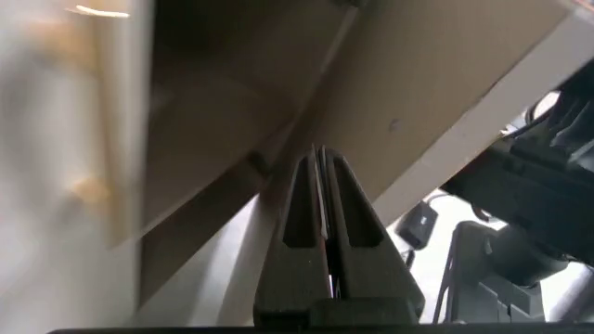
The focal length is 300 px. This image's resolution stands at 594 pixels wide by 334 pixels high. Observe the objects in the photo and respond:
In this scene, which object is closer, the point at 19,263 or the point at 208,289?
the point at 19,263

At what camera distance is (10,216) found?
0.509ft

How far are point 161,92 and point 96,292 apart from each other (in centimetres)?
31.2

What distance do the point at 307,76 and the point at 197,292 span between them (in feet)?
1.785

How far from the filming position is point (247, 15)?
1.708 feet

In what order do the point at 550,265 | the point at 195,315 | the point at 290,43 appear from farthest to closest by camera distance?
the point at 195,315
the point at 290,43
the point at 550,265

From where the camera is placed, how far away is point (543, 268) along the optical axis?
0.409 m

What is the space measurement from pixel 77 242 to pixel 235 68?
0.443 metres

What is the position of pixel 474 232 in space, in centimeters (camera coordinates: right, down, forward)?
(30.4, 10.6, 51.3)

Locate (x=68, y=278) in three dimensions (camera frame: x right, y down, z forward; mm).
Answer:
(-183, 87, 239)

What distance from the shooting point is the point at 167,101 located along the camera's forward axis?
478 millimetres

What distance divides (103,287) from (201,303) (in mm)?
422

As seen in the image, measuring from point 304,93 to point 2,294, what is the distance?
47.4 cm

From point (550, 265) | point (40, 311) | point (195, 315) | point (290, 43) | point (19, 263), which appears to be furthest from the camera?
point (195, 315)

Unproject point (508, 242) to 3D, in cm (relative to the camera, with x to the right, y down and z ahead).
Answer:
(31.2, 10.6, 44.2)

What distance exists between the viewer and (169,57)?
0.561 meters

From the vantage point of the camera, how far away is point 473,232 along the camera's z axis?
0.513 metres

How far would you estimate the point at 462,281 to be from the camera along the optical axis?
0.447 metres

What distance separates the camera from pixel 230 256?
78.4cm

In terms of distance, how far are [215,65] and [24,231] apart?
48.3 cm

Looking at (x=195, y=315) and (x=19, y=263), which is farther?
(x=195, y=315)

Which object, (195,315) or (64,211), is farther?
(195,315)

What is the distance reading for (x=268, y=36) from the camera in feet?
1.717
